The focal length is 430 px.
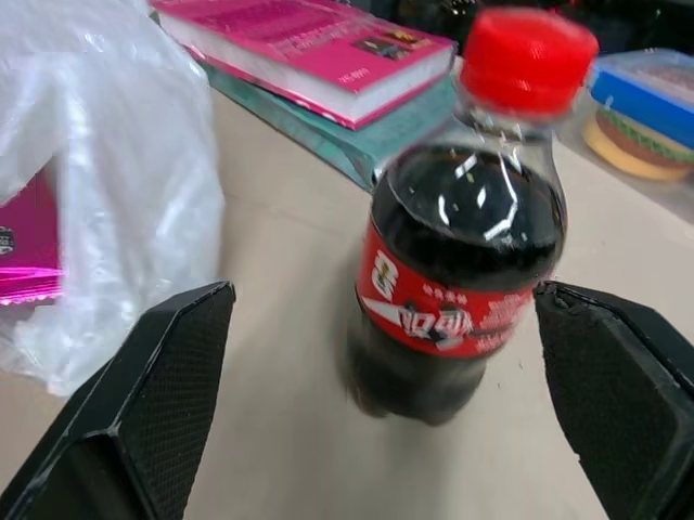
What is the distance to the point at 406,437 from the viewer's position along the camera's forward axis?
0.179m

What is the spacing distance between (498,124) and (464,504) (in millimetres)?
138

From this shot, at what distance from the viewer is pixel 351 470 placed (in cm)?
16.7

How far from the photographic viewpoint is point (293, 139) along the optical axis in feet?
1.137

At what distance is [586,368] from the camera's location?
7.8cm

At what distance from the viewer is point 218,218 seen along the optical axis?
0.198 meters

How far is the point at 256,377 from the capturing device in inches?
7.51

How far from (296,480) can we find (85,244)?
0.369 ft

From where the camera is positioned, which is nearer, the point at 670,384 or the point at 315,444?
the point at 670,384

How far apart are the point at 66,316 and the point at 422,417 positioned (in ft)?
0.467

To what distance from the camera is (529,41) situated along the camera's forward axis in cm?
10.0

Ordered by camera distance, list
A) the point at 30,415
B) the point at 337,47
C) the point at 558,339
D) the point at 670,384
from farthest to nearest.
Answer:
the point at 337,47, the point at 30,415, the point at 558,339, the point at 670,384

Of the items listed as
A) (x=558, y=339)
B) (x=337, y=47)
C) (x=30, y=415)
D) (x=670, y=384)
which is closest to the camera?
(x=670, y=384)

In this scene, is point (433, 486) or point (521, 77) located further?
point (433, 486)

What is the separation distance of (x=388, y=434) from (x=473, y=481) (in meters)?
0.037

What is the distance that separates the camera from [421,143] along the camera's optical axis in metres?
0.134

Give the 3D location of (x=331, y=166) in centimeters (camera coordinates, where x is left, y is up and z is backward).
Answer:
(0.7, 7.1, -32.5)

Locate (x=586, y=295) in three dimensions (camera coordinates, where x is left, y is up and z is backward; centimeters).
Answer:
(-4.8, -0.7, -8.3)

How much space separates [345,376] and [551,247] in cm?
10.9

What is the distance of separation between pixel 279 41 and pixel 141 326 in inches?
12.90

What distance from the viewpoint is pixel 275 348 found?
0.203 m

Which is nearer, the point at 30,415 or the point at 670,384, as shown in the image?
the point at 670,384

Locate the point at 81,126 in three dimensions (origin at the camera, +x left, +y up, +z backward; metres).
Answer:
(0.079, 0.041, -0.129)
